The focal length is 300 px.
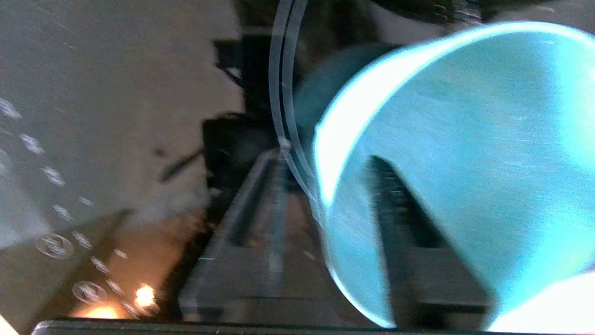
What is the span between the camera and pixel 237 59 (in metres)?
0.15

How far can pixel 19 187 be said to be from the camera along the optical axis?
0.592 ft

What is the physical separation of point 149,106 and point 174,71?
1.02 inches

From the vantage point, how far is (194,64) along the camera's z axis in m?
0.15

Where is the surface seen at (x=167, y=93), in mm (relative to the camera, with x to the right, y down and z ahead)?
(-69, -41, 161)

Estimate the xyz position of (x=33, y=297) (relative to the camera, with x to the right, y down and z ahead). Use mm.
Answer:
(-138, 67, 159)

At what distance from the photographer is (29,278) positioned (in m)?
0.16

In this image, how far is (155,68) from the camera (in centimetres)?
15.9

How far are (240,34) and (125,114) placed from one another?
0.265 ft

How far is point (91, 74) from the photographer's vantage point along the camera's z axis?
162 millimetres

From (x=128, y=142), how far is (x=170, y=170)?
0.141 feet

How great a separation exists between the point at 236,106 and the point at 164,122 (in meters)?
0.04

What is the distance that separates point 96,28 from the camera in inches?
6.23

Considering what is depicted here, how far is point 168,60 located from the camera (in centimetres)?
15.7

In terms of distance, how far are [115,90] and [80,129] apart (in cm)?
3.3

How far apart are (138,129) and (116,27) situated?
0.176 ft

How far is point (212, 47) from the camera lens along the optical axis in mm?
149

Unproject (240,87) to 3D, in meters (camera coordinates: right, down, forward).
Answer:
(-0.029, -0.042, 0.154)
